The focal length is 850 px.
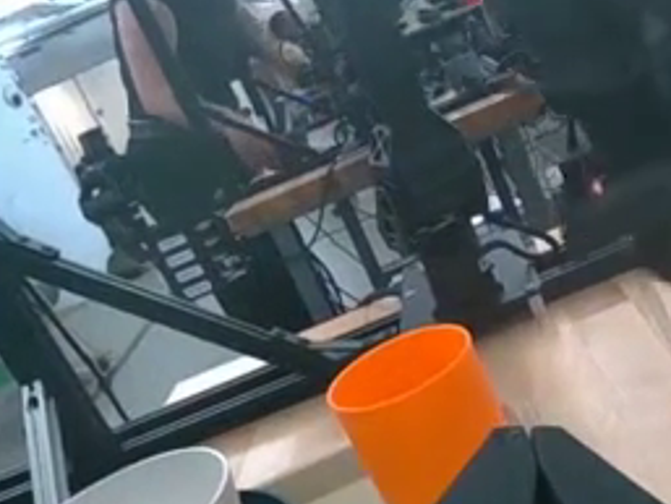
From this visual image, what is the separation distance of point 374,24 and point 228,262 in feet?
5.356

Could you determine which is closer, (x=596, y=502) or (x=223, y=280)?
(x=596, y=502)

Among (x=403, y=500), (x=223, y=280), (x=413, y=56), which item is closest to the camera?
(x=403, y=500)

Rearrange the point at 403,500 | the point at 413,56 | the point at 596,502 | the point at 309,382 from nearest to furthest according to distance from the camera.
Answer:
1. the point at 596,502
2. the point at 403,500
3. the point at 413,56
4. the point at 309,382

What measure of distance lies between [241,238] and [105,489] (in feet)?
5.592

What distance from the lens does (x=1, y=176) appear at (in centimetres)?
539.8

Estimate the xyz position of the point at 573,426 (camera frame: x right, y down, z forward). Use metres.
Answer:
(0.147, 0.108, 0.503)

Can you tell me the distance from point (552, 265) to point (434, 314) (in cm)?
11.5

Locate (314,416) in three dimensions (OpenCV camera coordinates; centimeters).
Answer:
(-1.6, 13.9, 71.1)

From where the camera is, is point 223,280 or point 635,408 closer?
point 635,408

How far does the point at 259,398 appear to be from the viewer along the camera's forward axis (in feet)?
2.472

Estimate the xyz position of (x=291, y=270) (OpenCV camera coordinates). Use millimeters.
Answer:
(-105, 51, 2192)

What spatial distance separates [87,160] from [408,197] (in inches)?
65.53

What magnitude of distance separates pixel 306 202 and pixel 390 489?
161.0 centimetres

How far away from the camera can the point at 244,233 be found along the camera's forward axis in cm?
206.9

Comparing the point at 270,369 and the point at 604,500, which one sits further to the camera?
the point at 270,369

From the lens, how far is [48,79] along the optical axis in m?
5.380

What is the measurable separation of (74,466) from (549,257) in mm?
457

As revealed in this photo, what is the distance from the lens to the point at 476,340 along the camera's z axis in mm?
699

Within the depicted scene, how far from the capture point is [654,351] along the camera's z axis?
0.544 m

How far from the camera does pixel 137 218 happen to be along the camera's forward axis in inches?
85.22

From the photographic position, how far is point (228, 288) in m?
2.367

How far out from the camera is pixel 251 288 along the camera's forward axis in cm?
241.0
